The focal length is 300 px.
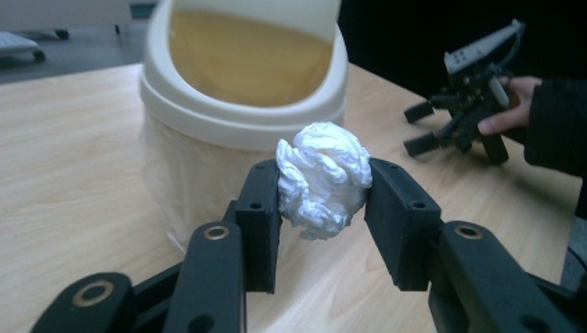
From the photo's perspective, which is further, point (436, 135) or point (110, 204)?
point (436, 135)

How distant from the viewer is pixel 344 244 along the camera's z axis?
27.6cm

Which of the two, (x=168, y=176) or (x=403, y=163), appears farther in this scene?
(x=403, y=163)

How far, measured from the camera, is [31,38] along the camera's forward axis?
1810mm

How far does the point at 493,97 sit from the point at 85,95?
515mm

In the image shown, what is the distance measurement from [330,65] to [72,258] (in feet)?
0.770

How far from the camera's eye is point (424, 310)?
239mm

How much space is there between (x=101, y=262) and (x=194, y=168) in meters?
0.128

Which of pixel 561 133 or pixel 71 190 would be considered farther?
pixel 561 133

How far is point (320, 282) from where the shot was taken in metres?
0.244

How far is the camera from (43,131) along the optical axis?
0.330 metres

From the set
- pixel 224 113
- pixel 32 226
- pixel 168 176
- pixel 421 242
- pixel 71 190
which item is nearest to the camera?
pixel 421 242

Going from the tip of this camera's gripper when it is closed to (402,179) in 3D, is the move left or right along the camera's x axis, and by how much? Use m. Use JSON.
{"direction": "right", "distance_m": 0.022}

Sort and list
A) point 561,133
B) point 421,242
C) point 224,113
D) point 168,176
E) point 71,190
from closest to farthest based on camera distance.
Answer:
point 421,242 → point 224,113 → point 168,176 → point 71,190 → point 561,133

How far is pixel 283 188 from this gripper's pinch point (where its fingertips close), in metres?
0.022

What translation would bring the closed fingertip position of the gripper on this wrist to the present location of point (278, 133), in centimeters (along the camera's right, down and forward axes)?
(-1.7, -2.5, 4.6)

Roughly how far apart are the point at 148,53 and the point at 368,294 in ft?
0.755

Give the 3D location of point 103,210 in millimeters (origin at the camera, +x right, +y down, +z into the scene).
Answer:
(-168, 38, 263)

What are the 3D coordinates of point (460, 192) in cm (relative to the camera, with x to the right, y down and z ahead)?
(20.2, 3.1, 36.3)

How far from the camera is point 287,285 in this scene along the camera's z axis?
23.8 cm

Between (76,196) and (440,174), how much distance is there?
40.3cm

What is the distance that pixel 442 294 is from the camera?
0.229 feet

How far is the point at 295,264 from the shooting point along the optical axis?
25.3 centimetres

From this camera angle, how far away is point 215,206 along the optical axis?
0.186 metres

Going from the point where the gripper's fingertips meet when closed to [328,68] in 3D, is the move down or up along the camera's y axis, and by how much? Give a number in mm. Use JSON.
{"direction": "up", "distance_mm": 66}

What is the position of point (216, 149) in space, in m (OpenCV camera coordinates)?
(-0.042, -0.009, 0.162)

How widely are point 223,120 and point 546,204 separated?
1.366 feet
